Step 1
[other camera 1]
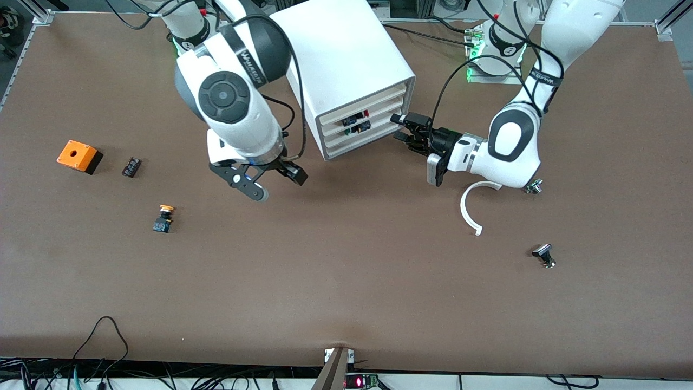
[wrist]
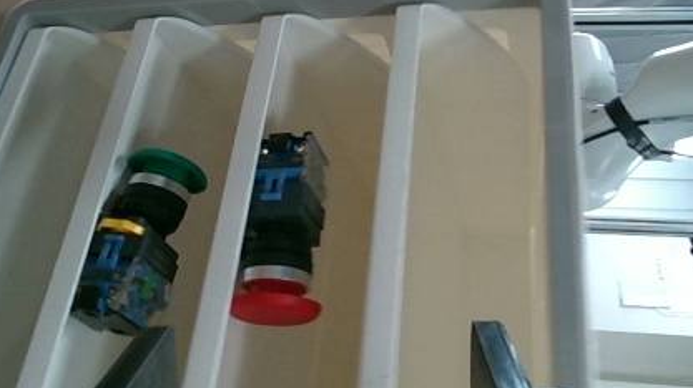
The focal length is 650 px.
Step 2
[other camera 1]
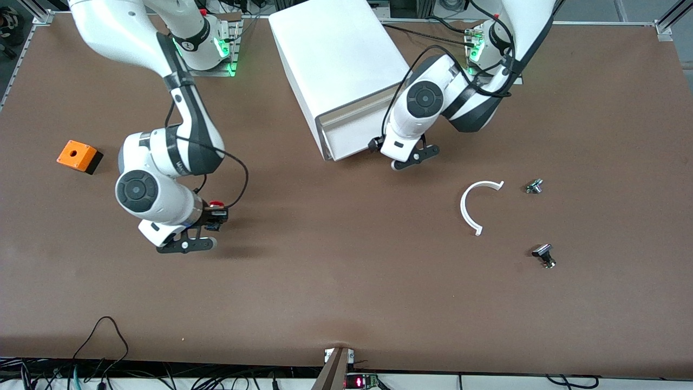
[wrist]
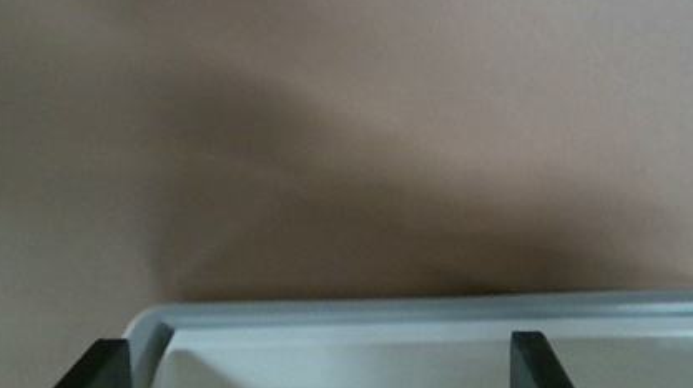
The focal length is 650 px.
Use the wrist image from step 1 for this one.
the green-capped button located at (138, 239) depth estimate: 270 mm
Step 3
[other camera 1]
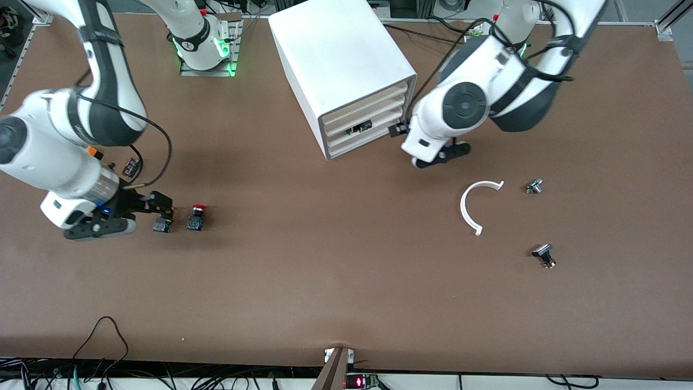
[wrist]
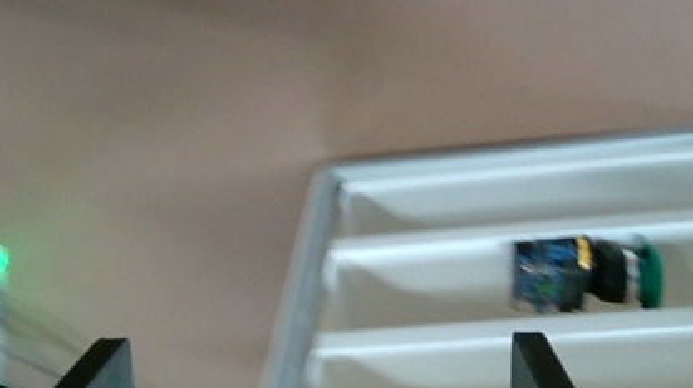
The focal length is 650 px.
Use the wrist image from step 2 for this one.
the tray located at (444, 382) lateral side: right
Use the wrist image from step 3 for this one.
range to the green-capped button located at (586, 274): 342 mm
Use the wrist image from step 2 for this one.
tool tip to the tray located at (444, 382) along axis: 115 mm
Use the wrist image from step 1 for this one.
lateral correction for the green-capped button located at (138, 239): left
